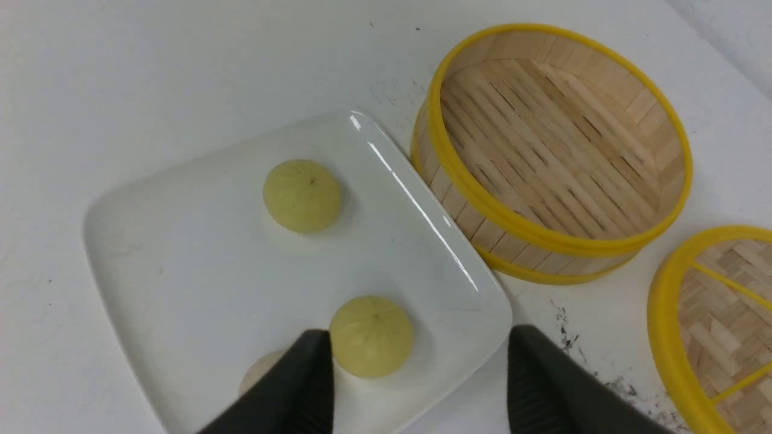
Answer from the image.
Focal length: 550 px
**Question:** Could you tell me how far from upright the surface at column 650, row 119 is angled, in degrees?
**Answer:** roughly 10°

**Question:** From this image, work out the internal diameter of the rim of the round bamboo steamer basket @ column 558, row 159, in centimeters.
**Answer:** roughly 21 cm

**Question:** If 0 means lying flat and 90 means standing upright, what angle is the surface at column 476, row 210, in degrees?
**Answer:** roughly 88°

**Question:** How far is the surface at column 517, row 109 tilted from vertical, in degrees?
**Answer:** roughly 89°

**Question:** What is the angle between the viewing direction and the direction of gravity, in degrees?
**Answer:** roughly 32°

